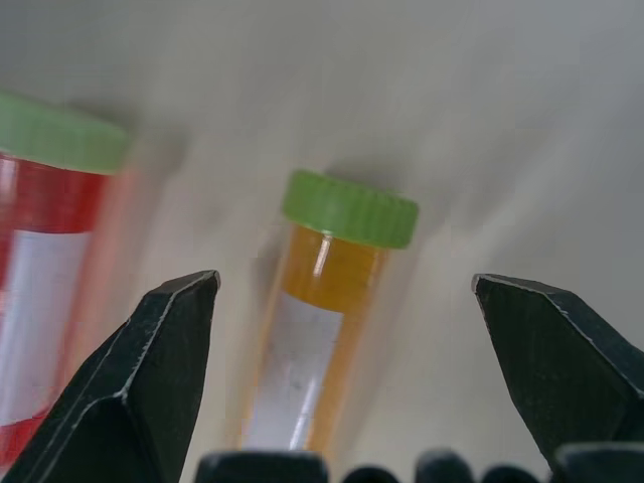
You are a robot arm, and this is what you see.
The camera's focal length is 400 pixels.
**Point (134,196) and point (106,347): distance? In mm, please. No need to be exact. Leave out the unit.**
65

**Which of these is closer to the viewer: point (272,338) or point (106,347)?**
point (106,347)

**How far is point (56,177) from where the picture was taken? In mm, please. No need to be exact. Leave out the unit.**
99

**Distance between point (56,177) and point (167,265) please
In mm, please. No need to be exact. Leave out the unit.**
38

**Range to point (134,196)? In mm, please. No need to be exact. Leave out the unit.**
118

